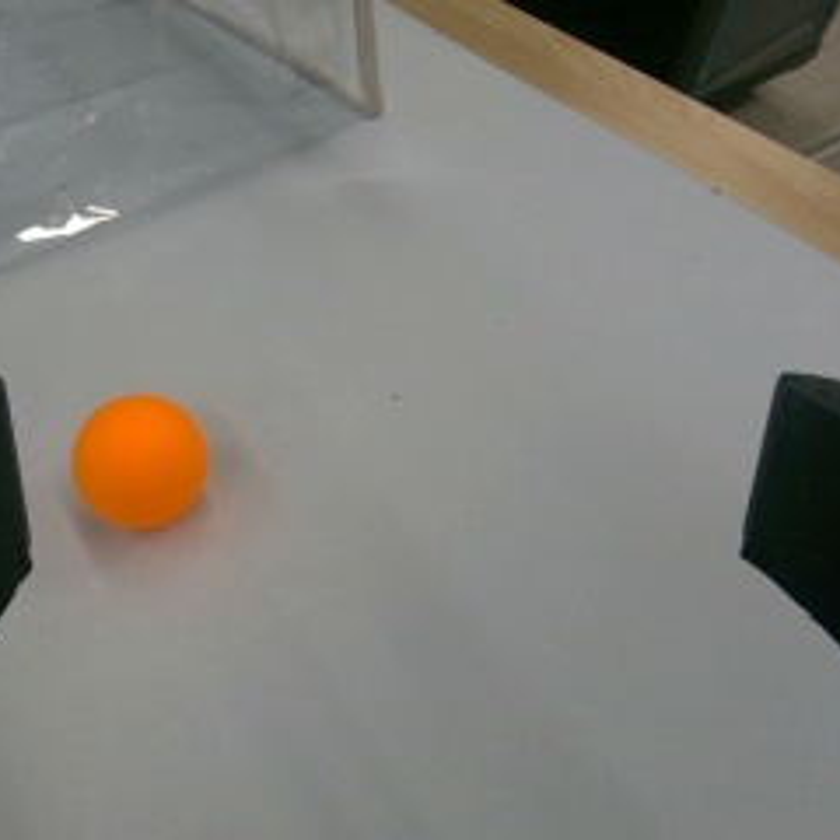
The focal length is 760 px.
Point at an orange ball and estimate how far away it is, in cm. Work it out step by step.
Pixel: (138, 442)
Opposite edges: (75, 462), (208, 462)
Size in the image = 208 - 75 = 133 px
Actual size ~ 3.8 cm
Depth = focal length * actual size / size in the image = 760 * 3.8 / 133 = 21.7 cm
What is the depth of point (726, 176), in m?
0.396
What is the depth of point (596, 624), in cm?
22.0
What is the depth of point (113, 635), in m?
0.215
